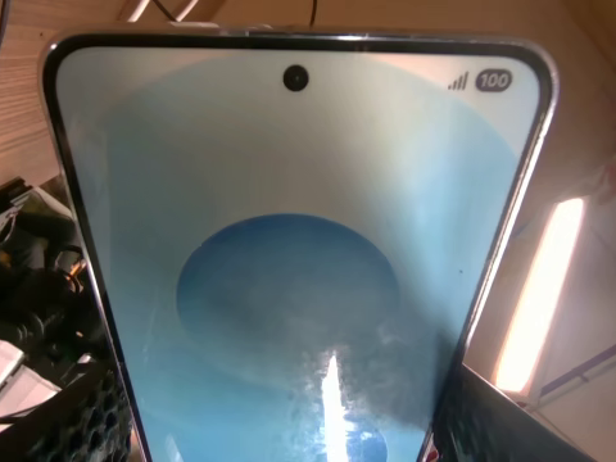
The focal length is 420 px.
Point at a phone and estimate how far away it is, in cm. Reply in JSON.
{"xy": [297, 166], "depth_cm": 6.4}
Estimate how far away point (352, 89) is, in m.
0.059
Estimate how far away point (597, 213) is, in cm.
220.1
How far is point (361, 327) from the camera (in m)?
0.078
